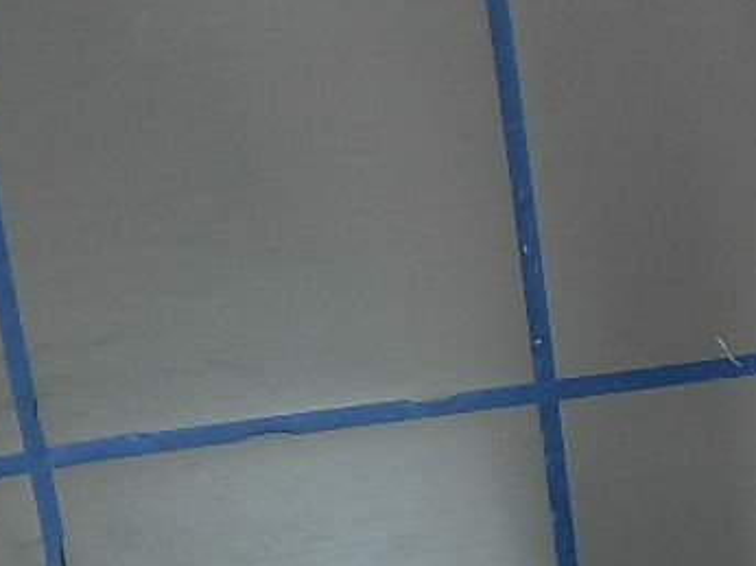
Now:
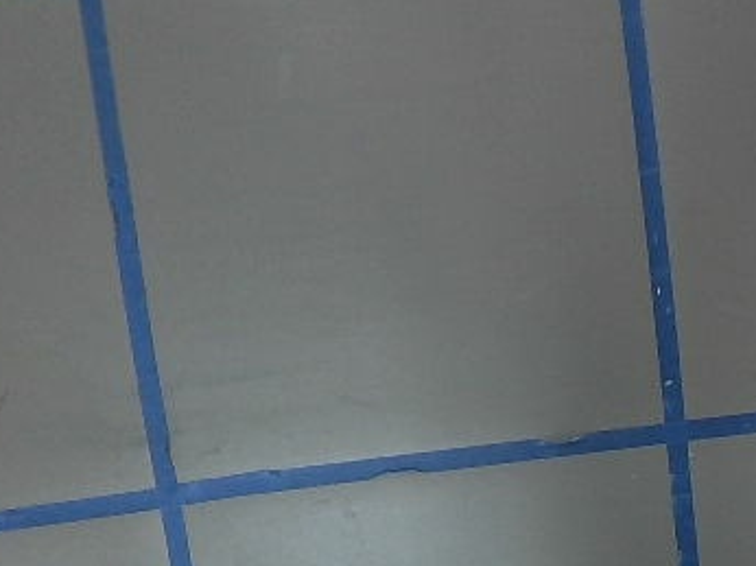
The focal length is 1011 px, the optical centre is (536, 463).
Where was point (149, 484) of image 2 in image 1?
[18, 448]
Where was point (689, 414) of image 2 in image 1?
[559, 373]
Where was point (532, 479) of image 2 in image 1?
[402, 440]
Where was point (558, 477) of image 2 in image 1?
[428, 438]
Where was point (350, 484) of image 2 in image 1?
[219, 446]
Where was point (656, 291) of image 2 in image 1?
[523, 250]
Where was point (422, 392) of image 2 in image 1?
[289, 353]
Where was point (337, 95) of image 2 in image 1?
[195, 53]
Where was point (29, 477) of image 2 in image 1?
out of view
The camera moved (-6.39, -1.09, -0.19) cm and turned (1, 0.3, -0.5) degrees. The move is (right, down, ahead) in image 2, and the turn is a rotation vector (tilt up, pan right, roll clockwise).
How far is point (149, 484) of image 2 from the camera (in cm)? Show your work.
Same point in image 1: (18, 448)
Lens distortion: small
With the camera's turn undone = (18, 448) rotated by (-1, -0.3, 0.5) degrees = (11, 461)
Parallax in x = 11 - 149 = -138 px
Pixels from centre = 11 - 536 = -525 px
Depth = (focal length · move right - pixels from centre · move ahead) / parallax = (1011 · (-6.39) - (-525) · (-0.19)) / (-138) = (-6460.29 - 99.75) / (-138) = -6560.04 / (-138) = 47.5 cm
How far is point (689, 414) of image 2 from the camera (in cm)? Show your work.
Same point in image 1: (559, 373)
Lens distortion: small
With the camera's turn undone = (559, 373) rotated by (-1, -0.3, 0.5) degrees = (554, 391)
Parallax in x = 554 - 689 = -135 px
Pixels from centre = 554 - 536 = 18 px
Depth = (focal length · move right - pixels from centre · move ahead) / parallax = (1011 · (-6.39) - 18 · (-0.19)) / (-135) = (-6460.29 - (-3.42)) / (-135) = -6456.87 / (-135) = 47.8 cm
